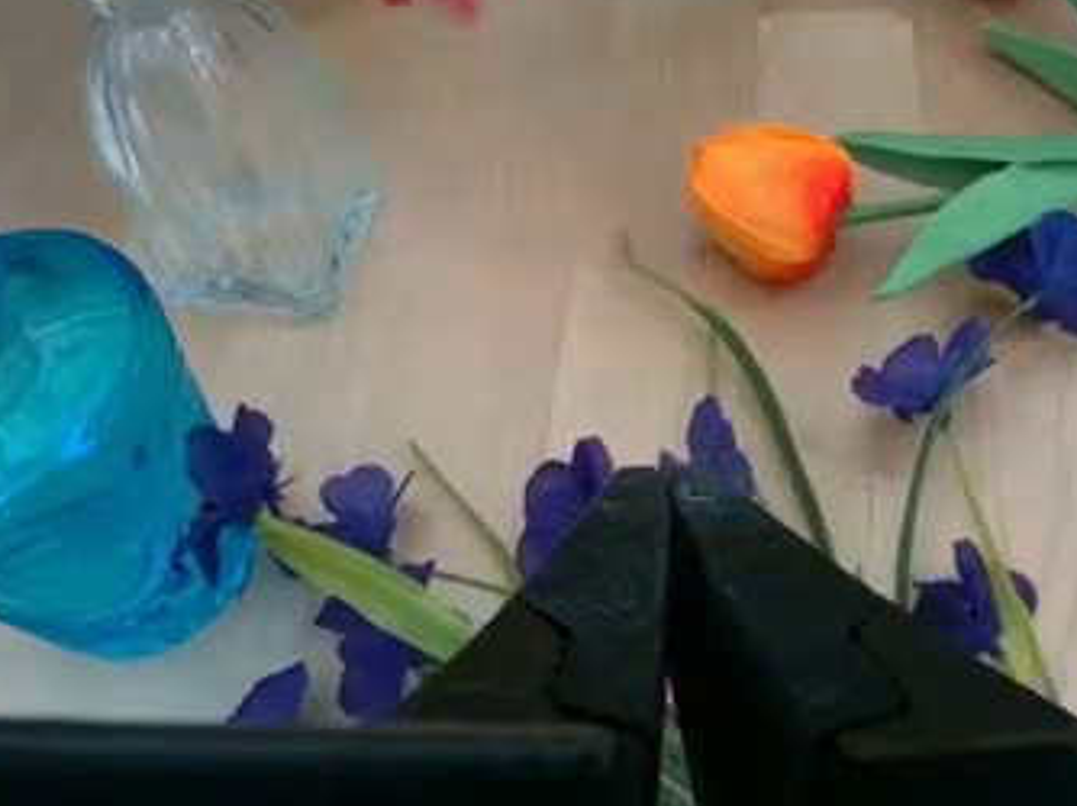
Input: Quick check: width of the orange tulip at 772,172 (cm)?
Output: About 3.8 cm, judging by the image.
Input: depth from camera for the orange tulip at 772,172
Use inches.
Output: Depth: 9.9 in.
